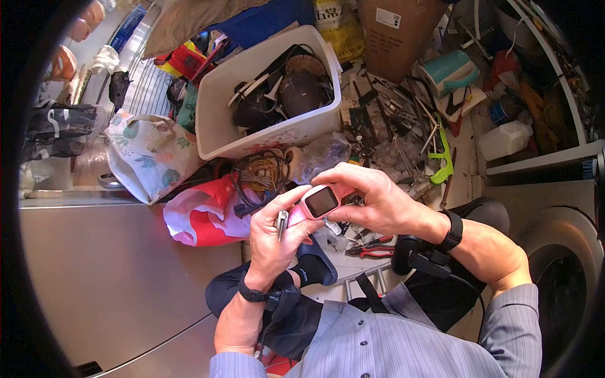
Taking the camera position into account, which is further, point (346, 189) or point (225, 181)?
point (225, 181)

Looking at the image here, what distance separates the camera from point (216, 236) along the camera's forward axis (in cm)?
48.7

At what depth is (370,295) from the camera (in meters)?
0.426

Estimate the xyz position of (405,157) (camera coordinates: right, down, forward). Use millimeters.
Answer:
(353, -146, 690)

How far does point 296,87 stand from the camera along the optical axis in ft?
2.079

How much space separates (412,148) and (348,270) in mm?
550

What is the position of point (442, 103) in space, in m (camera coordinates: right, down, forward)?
(0.540, -0.390, 0.624)

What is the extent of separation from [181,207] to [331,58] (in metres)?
0.638

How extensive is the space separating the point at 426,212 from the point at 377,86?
2.313 feet

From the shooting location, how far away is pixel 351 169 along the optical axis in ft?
0.761

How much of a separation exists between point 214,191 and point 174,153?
257mm

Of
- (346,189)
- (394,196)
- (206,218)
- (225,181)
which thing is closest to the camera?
(394,196)

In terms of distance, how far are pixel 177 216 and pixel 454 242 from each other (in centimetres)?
66.4

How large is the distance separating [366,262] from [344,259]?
9.3 centimetres

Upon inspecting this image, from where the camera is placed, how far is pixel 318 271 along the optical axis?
0.717 metres

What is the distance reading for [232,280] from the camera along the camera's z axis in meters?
0.350

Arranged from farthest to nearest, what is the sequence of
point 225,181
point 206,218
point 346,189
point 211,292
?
point 225,181 > point 206,218 > point 211,292 > point 346,189

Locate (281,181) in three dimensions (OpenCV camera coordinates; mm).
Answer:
(-121, -49, 685)

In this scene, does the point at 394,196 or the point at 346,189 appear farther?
the point at 346,189

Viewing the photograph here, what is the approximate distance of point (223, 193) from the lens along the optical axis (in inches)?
20.46

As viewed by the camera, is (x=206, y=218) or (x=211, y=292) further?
(x=206, y=218)

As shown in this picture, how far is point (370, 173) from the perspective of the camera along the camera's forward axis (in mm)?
225

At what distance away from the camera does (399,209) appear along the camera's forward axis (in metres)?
0.222
